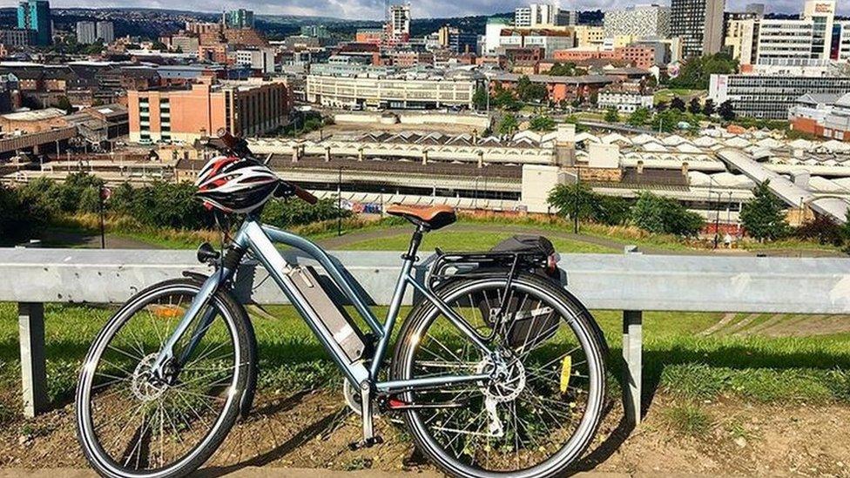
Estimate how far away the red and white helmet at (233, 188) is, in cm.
191.5
